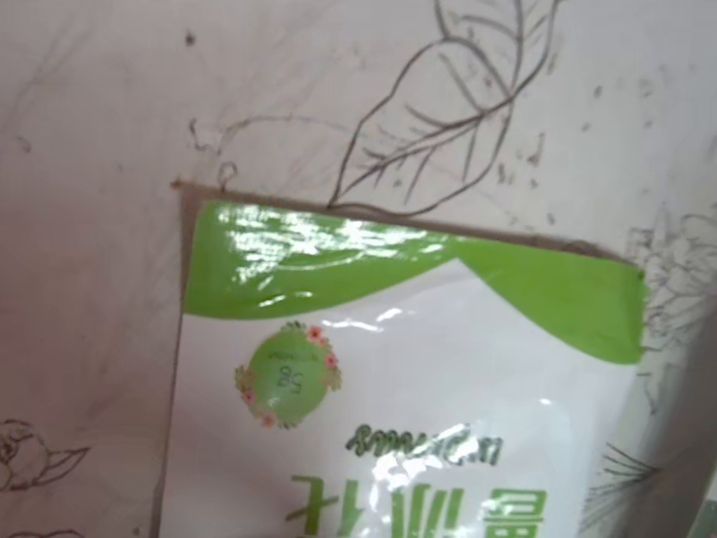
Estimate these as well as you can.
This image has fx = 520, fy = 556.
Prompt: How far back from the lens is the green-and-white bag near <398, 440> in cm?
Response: 11 centimeters

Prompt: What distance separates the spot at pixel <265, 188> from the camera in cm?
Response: 10 centimeters

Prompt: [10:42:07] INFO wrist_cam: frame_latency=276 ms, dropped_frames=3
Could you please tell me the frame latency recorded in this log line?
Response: The recorded frame latency is 276 ms.

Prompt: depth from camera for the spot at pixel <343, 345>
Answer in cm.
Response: 10 centimeters

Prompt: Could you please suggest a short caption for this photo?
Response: Upside-down packet on a floral surface

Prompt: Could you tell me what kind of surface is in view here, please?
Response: It is a pale, somewhat marked surface with dark outlines of leaves and flowers.

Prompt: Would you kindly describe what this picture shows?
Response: A shiny green-and-white packet with a round floral emblem and green lettering lies upside down on a pale surface decorated with dark line drawings of leaves and flowers.

